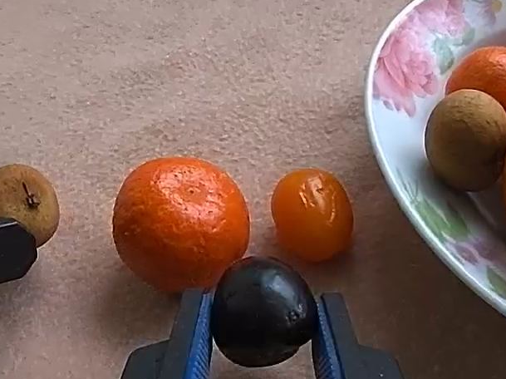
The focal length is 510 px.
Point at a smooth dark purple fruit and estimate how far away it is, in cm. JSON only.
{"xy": [263, 307], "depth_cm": 10.9}
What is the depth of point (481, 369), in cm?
12.2
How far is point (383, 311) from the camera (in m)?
0.140
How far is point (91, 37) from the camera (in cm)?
25.7
